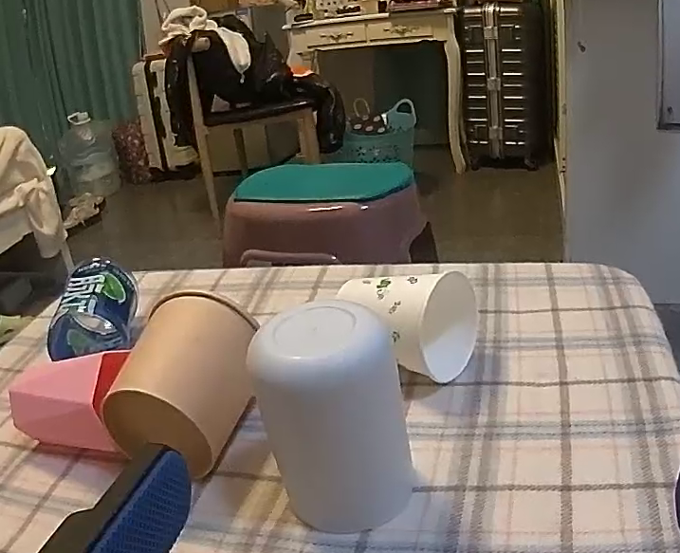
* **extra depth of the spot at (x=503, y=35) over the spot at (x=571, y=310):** 1.7 m
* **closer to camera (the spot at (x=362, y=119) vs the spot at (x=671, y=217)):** The spot at (x=671, y=217)
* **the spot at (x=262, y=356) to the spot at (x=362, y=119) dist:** 2.1 m
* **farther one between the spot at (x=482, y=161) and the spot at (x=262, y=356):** The spot at (x=482, y=161)
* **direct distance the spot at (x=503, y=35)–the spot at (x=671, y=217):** 1.3 m
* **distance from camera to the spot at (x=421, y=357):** 0.4 m
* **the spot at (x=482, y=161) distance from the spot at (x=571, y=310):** 2.2 m
